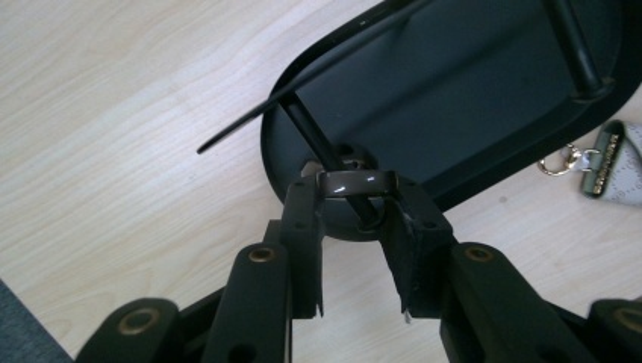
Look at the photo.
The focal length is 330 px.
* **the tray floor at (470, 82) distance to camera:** 25cm
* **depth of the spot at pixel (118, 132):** 26cm
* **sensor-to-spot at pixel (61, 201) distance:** 27cm
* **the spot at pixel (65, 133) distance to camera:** 26cm
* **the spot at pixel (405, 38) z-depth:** 25cm
